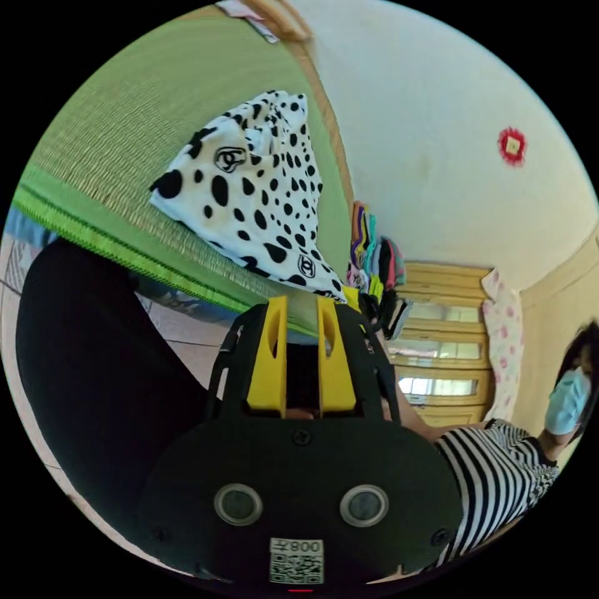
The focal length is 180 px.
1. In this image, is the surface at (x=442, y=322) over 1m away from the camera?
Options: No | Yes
Yes
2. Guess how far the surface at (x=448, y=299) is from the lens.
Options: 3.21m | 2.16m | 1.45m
2.16m
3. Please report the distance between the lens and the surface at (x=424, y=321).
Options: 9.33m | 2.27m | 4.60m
2.27m
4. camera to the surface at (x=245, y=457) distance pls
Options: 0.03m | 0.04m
0.04m
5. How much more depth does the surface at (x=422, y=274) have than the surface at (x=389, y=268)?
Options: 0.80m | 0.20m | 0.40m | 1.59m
0.40m
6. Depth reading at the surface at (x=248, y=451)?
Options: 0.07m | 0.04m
0.04m
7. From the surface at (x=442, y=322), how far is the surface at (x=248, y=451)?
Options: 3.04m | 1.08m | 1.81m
3.04m
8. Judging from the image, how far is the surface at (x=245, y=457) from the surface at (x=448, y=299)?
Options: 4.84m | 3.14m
3.14m
